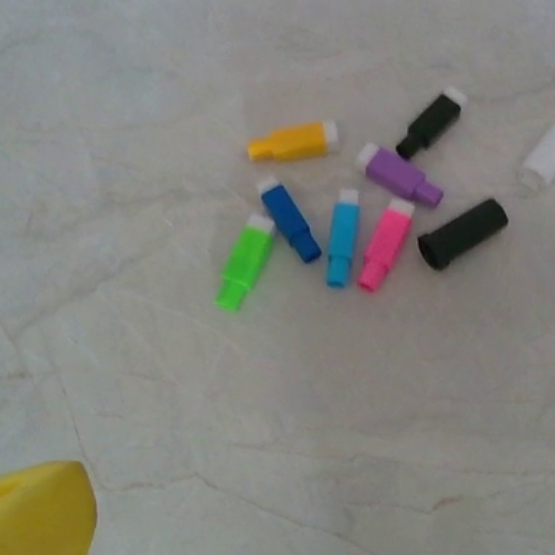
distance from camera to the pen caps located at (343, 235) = 23.5 cm.
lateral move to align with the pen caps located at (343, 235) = Left 1.0 cm.
